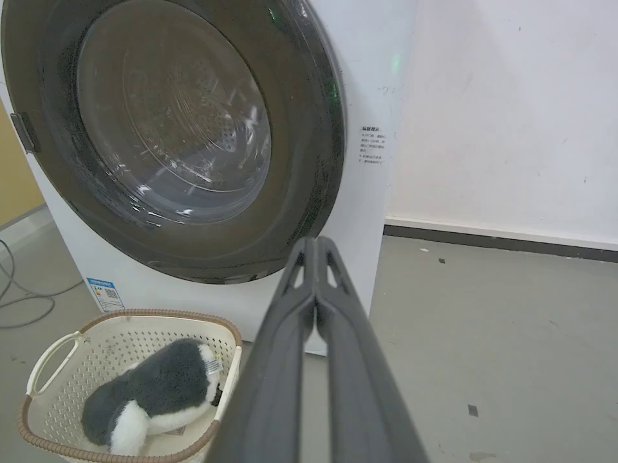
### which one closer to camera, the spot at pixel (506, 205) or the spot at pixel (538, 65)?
spot at pixel (538, 65)

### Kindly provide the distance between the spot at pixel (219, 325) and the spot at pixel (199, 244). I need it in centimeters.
16.4

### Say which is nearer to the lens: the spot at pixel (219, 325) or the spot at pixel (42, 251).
spot at pixel (219, 325)

